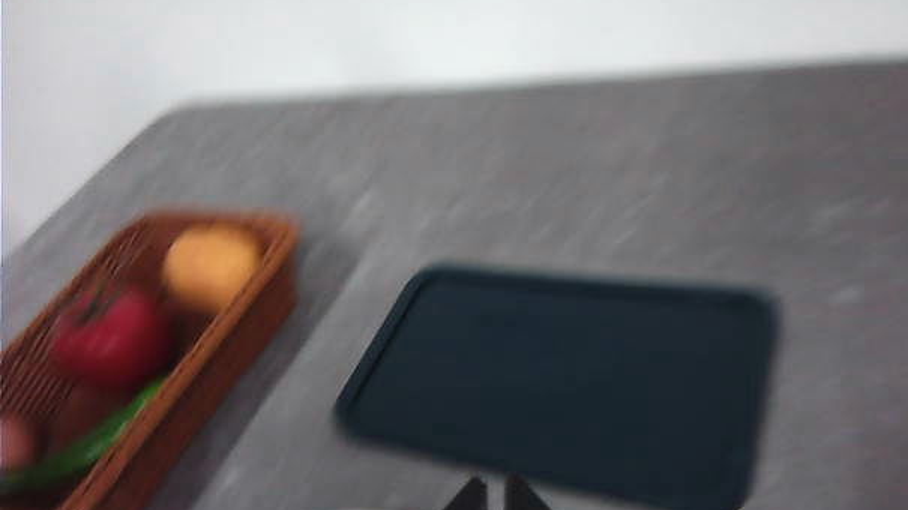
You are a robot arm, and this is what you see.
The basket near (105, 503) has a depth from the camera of 41.8 centimeters.
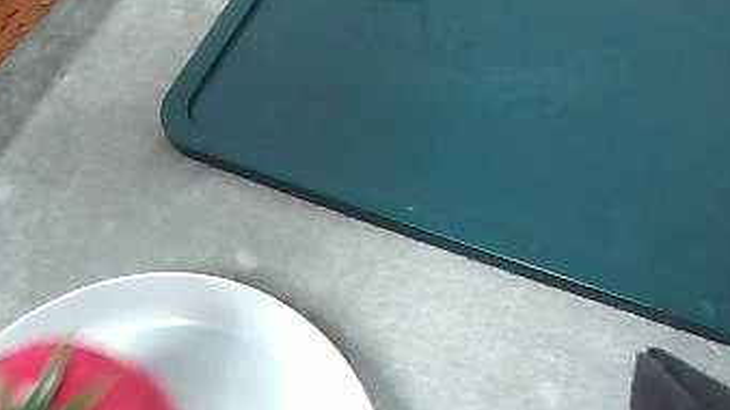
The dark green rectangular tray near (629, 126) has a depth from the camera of 37.4 centimeters.
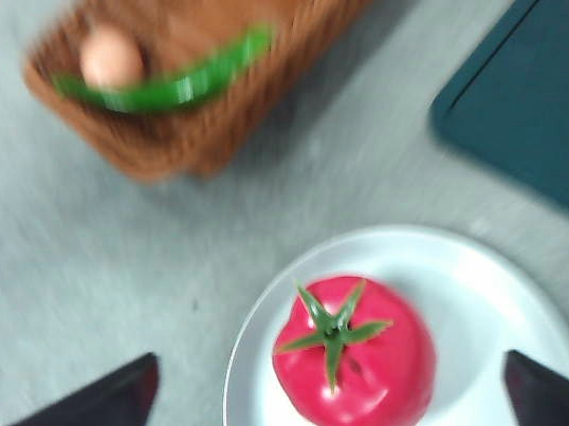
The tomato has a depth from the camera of 21.3 centimeters.
